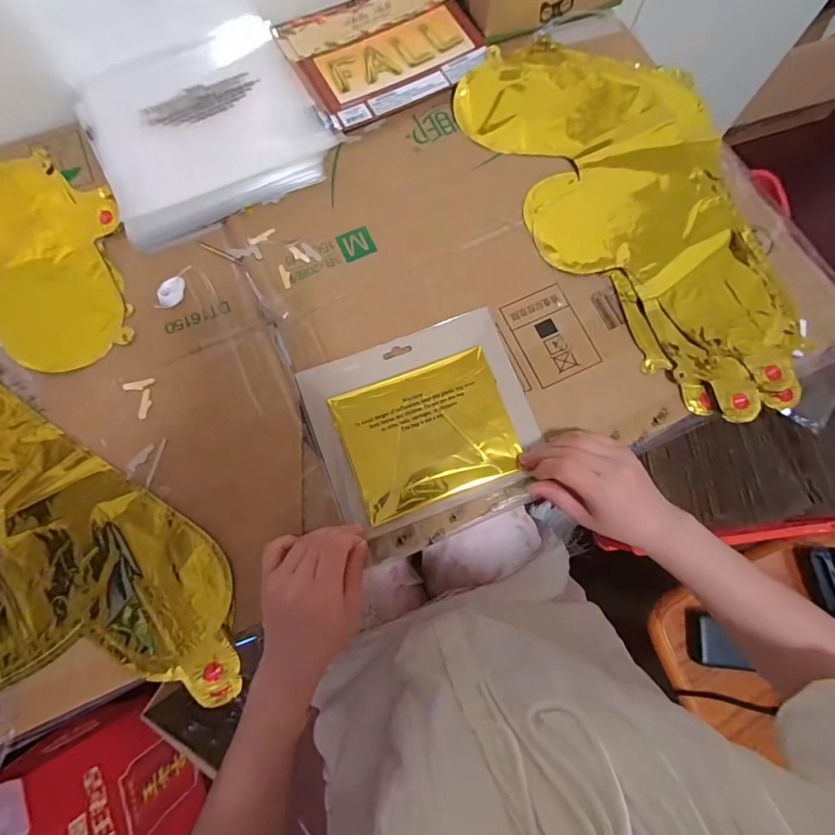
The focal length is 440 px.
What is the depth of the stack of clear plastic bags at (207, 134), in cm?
47.1
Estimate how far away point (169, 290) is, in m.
0.418
